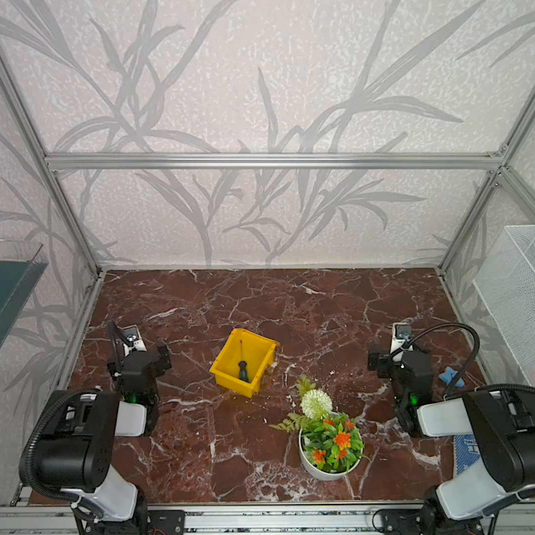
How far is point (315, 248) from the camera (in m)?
1.231
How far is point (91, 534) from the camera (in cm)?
74.3
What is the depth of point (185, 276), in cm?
122.2
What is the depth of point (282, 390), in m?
0.958
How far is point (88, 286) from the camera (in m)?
1.246
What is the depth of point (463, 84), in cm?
85.0
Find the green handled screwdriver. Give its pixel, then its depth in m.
(244, 373), 0.960 m
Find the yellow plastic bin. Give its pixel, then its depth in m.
(238, 370), 0.982 m
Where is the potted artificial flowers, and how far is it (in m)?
(332, 442), 0.682 m
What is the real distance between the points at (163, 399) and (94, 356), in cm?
25.1
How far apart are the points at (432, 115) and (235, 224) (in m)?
0.593
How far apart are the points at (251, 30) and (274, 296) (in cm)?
68.5
